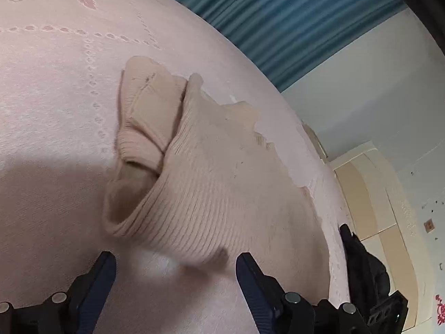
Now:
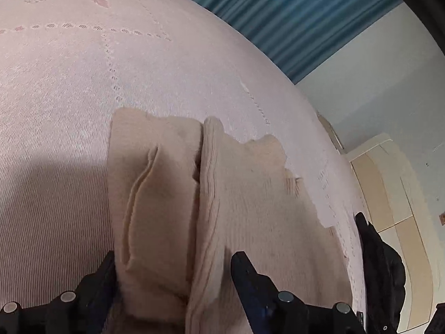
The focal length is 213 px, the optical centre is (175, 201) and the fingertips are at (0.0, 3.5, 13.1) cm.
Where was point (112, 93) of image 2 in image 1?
[90, 111]
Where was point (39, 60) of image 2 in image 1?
[12, 70]
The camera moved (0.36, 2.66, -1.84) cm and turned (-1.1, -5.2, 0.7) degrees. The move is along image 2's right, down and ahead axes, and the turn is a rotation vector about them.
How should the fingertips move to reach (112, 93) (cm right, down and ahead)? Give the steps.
Same point in image 1: (90, 111)
Lens distortion: too large to triangulate
Depth ~ 17.9 cm
Right of the camera ~ -6.1 cm
Down from the camera ~ -10.3 cm
Offset = (right, down, depth) - fingertips = (-6.1, -10.3, 17.9) - (0.0, 3.5, 13.1) = (-6.1, -13.8, 4.8) cm
Between the fingers? no
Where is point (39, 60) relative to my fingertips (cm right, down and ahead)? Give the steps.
Same point in image 1: (12, 70)
Lens distortion: too large to triangulate
Depth ~ 14.6 cm
Right of the camera ~ -13.7 cm
Down from the camera ~ -14.2 cm
Offset = (right, down, depth) - fingertips = (-13.7, -14.2, 14.6) - (0.0, 3.5, 13.1) = (-13.7, -17.7, 1.5) cm
Between the fingers? no
